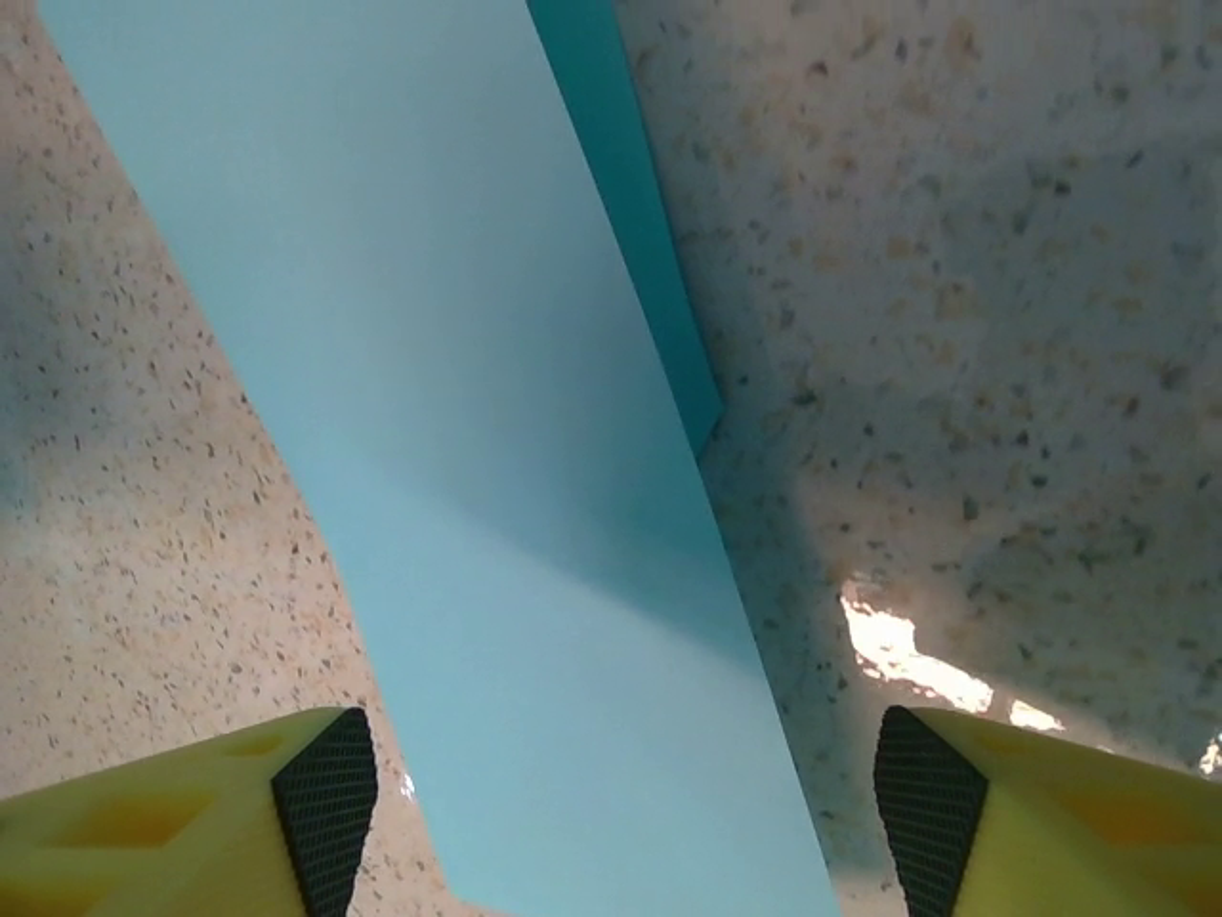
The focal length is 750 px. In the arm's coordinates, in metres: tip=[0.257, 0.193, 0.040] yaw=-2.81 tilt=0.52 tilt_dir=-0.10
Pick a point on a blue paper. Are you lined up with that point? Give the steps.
Blue paper: pixel (367, 190)
Going straight down, the gripper lands at: (705, 649)
Offset right in the image ≈ -0.063 m
Offset up in the image ≈ 0.072 m
Image right, in the arm's axes = (cos(yaw), sin(yaw)) = (cos(-2.81), sin(-2.81)) = (-0.946, -0.326)
Image up, in the arm's axes = (-sin(yaw), cos(yaw)) = (0.326, -0.946)
Move = offset right * image right + offset up * image up = -0.063 * (-0.946, -0.326) + 0.072 * (0.326, -0.946) = (0.083, -0.048) m
New position = tip + move = (0.257, 0.193) + (0.083, -0.048) = (0.340, 0.145) m
Length of the move = sqrt(0.083^2 + (-0.048)^2) = 0.096 m
Lined up (within 0.02 m)? 0.096 >= 0.02, so no
